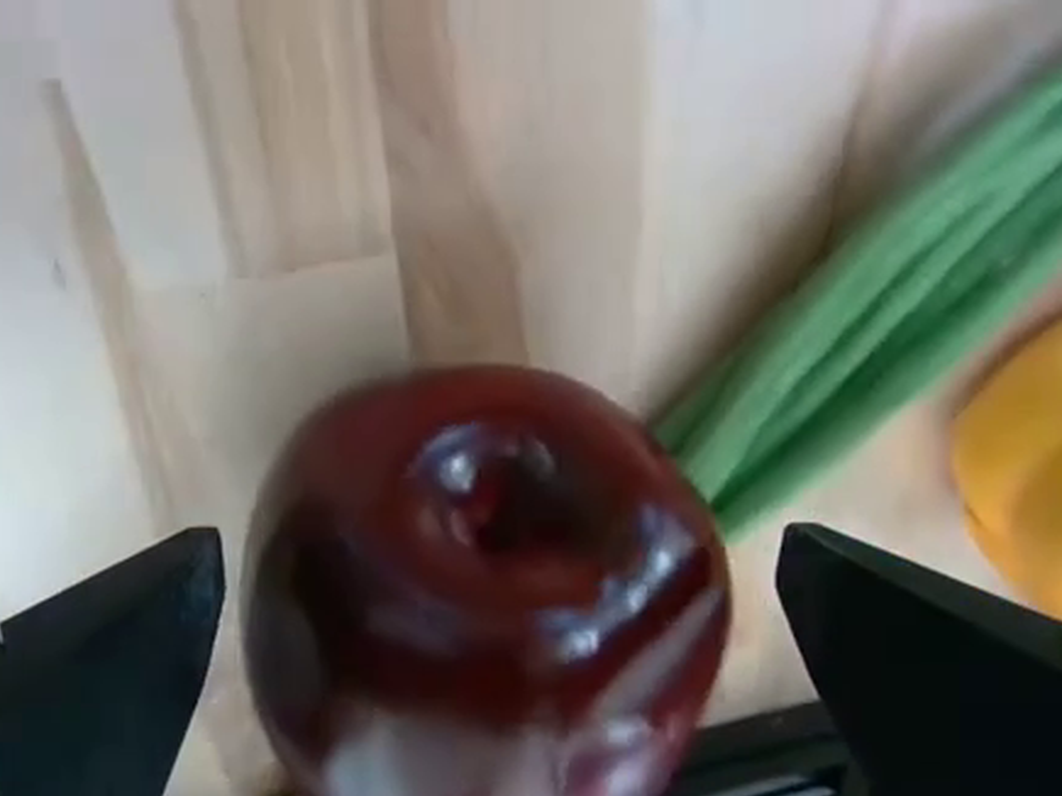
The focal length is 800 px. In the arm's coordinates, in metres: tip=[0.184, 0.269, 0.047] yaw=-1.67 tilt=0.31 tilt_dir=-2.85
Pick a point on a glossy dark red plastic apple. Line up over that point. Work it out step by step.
Glossy dark red plastic apple: pixel (489, 609)
Going straight down, the gripper lands at: (524, 575)
Error right in the image ≈ -0.007 m
Error up in the image ≈ 0.007 m (measured in the arm's xy plane; from this camera angle, the point appears below the landing spot)
Image right, in the arm's axes = (cos(yaw), sin(yaw)) = (cos(-1.67), sin(-1.67)) = (-0.099, -0.995)
Image up, in the arm's axes = (-sin(yaw), cos(yaw)) = (0.995, -0.099)
Move = error right × image right + error up × image up = -0.007 × (-0.099, -0.995) + 0.007 × (0.995, -0.099) = (0.008, 0.006) m
Goal = tip + move = (0.184, 0.269) + (0.008, 0.006) = (0.192, 0.275) m
Length of the move = √(0.008² + 0.006²) = 0.010 m
Lined up to begin with (within 0.02 m)? 0.010 < 0.02, so yes
